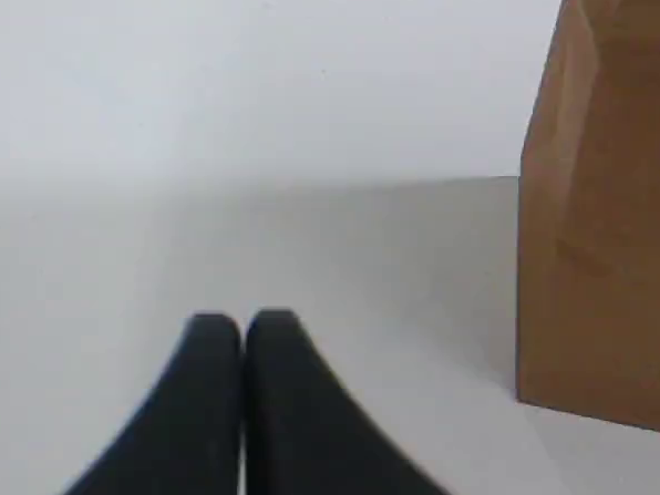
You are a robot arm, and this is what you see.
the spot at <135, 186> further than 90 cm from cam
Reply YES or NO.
NO
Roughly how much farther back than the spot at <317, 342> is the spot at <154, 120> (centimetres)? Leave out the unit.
10.0
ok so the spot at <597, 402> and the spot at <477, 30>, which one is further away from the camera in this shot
spot at <477, 30>
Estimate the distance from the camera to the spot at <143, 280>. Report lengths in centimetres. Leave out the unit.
38.6
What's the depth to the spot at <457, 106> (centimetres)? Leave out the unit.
49.9
